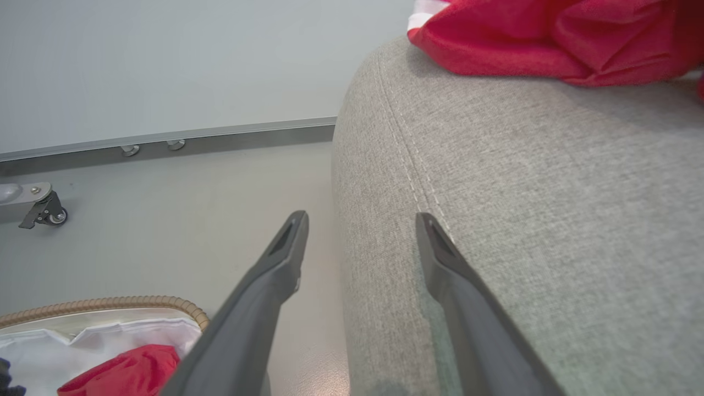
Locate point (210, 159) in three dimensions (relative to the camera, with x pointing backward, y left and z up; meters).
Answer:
(-0.605, 0.320, 0.083)

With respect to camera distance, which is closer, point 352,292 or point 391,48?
point 352,292

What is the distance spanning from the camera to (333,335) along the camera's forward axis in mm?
377

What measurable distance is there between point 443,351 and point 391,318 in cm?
2.6

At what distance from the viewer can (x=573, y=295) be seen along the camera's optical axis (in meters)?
0.079

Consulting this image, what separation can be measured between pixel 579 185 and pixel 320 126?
61.3cm

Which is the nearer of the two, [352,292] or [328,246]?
[352,292]

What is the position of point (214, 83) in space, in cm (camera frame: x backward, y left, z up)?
(-48.9, 25.2, 20.7)

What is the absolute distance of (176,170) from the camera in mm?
585

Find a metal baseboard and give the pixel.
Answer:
[165,141]

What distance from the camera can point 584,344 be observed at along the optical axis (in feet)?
0.236

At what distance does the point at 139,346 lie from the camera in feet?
0.980

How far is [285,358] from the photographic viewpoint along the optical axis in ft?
1.181

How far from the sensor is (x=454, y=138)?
0.129 meters

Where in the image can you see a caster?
[44,211]

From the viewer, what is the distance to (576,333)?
74 millimetres

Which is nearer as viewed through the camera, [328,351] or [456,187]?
[456,187]

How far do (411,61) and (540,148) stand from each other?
0.355 feet

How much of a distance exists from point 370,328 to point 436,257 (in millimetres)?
62
